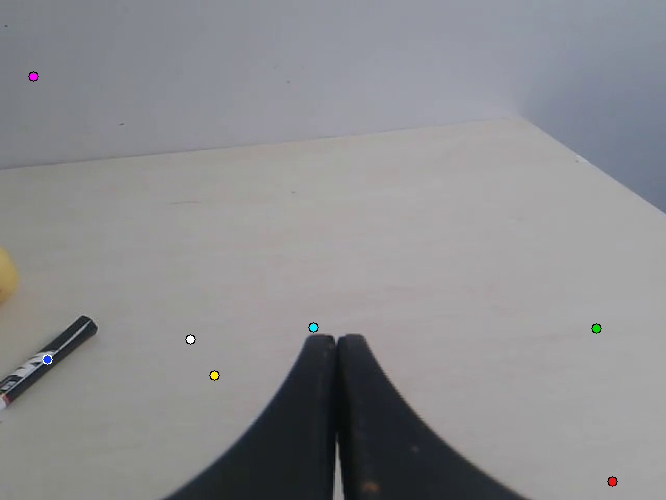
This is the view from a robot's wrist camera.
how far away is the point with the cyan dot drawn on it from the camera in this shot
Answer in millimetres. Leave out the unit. 379
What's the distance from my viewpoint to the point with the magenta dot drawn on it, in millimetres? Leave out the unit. 586
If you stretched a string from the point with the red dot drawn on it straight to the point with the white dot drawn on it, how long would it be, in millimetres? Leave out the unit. 275
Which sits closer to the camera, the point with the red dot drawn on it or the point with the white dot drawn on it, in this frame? point with the red dot drawn on it
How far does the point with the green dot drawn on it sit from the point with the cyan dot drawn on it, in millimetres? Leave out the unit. 204
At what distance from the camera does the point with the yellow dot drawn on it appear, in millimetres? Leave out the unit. 343
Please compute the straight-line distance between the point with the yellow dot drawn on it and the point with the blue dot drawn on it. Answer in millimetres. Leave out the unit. 110
